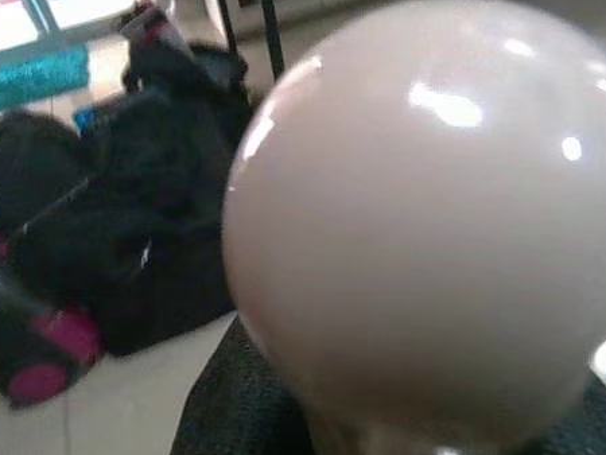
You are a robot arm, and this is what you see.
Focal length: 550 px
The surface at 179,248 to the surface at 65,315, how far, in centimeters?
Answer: A string stretched from the surface at 179,248 to the surface at 65,315 would measure 22.4 centimeters.
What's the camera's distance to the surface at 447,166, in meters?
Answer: The surface at 447,166 lies at roughly 0.050 meters from the camera.
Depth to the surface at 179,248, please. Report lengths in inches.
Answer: The surface at 179,248 lies at roughly 35.8 inches from the camera.
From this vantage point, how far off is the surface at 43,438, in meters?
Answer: The surface at 43,438 has a depth from the camera of 0.944 meters.
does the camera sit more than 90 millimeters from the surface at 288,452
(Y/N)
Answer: N.
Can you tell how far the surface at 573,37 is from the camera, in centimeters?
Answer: From the viewpoint of this photo, the surface at 573,37 is 5.9 centimeters away.
